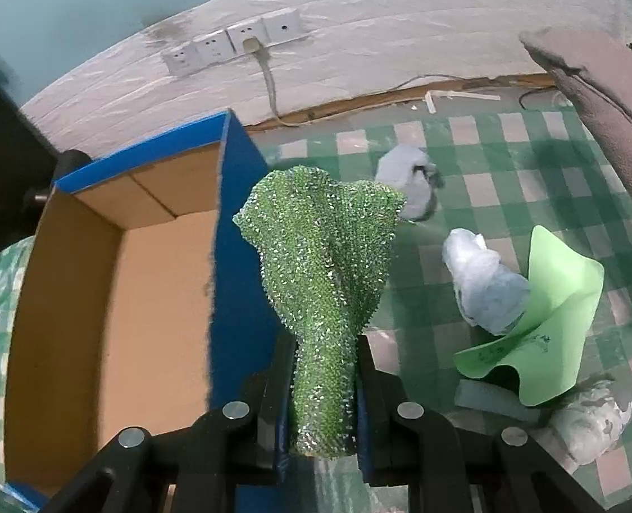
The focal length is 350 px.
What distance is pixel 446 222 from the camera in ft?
0.959

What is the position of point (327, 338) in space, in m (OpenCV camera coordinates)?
(0.003, 0.023, 0.096)

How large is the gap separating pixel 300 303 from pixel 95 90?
3.110 ft

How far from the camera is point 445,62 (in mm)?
771

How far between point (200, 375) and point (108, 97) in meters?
0.836

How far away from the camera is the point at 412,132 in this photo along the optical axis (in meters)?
0.323

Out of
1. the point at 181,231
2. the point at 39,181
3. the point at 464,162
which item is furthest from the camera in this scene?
the point at 39,181

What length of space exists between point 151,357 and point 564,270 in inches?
15.44

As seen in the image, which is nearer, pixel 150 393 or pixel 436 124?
pixel 150 393

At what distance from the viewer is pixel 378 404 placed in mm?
83

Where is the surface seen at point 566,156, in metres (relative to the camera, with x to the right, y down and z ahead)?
(0.273, -0.109, 0.292)

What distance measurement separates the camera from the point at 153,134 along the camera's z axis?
2.896ft

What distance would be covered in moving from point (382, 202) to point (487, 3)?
847mm

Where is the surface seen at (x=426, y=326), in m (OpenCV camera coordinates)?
(0.086, 0.055, 0.255)

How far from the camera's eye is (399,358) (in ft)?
0.806

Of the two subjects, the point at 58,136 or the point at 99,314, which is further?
the point at 58,136

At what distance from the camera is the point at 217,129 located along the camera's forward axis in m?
0.236

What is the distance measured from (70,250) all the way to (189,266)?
0.136m

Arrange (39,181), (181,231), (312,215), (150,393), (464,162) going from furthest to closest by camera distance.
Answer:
(39,181), (181,231), (464,162), (150,393), (312,215)

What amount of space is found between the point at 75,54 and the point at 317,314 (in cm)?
93.4

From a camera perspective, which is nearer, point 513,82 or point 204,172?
point 204,172

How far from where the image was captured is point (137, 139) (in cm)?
88.7

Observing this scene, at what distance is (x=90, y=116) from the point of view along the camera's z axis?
770mm
